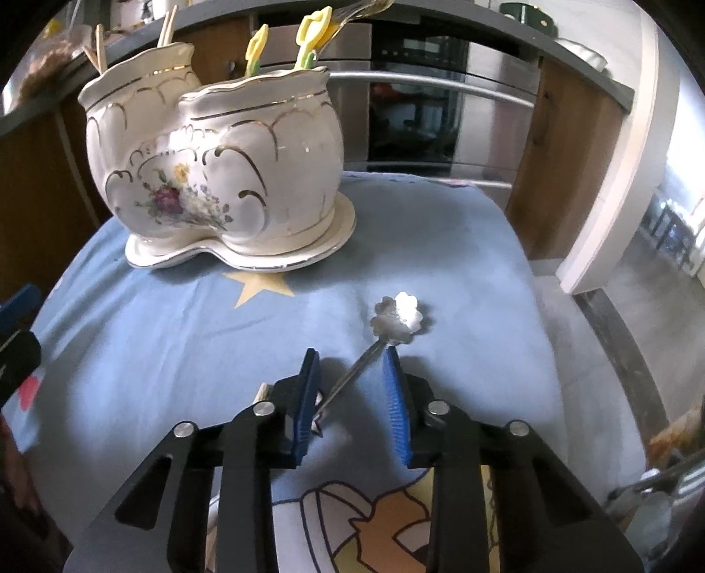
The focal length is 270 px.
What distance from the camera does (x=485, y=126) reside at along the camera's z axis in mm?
451

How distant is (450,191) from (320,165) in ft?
0.507

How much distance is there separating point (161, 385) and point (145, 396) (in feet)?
0.043

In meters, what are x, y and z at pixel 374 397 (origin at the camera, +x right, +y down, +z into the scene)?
(0.010, 0.048, 0.116)

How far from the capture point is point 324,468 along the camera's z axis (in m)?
0.094

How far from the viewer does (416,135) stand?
0.464m

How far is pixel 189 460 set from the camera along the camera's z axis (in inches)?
2.07

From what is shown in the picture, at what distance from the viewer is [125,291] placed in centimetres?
15.4

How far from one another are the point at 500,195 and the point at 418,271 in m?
0.568

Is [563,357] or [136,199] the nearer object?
[136,199]

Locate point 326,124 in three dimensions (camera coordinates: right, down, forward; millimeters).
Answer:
(-13, -81, 114)

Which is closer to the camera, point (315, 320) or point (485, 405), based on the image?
point (485, 405)

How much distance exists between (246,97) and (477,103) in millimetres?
535

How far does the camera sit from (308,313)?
0.486 feet

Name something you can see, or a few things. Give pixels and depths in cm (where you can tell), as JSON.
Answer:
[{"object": "wooden chopstick", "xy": [262, 389]}, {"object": "silver flower-bowl spoon", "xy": [396, 315], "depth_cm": 14.2}, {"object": "oven", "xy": [432, 115], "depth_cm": 43.2}]

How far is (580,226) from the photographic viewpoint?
71.0 cm

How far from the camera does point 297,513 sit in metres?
0.079

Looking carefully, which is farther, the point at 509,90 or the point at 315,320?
the point at 509,90
